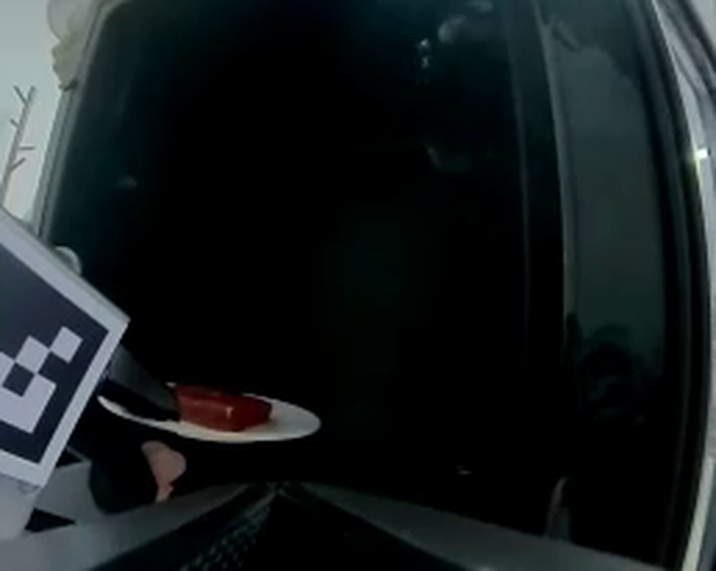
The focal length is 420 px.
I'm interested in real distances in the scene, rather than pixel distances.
dist pixel (92,151) to pixel (634,306)?
~14 in
Compared with pixel (92,151), is pixel (137,386) closer to the camera? Write 1 for yes and 0 for no.
1
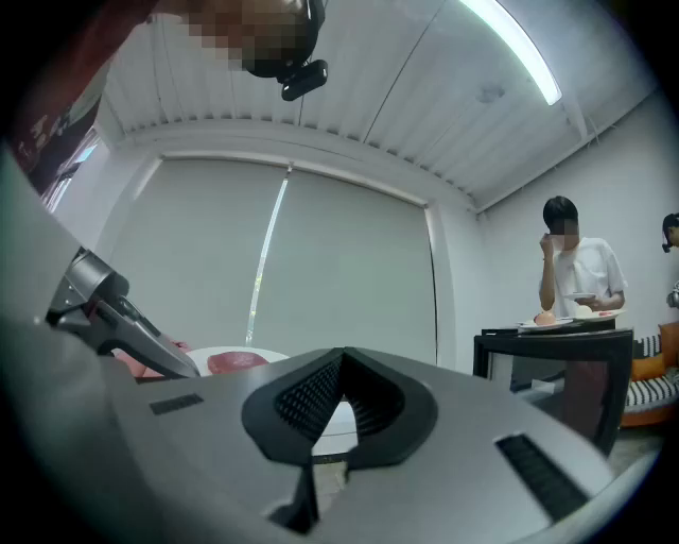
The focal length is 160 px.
dist pixel (250,137) to pixel (446,174)?
~95 in
Compared with pixel (446,174), is pixel (250,137) closer to the camera? Write 1 for yes and 0 for no.
1
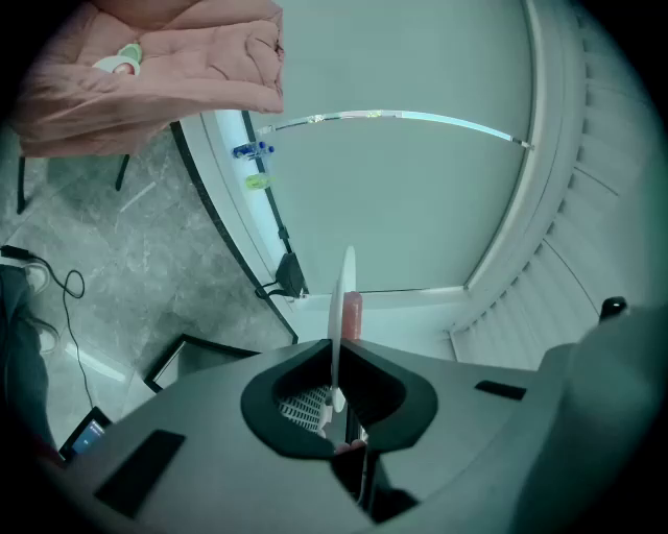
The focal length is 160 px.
dist pixel (284,334) to the plate at (337,319)?
~97 in
Compared with the plate at (337,319), is pixel (284,334) closer to the camera? Write 1 for yes and 0 for no.
0
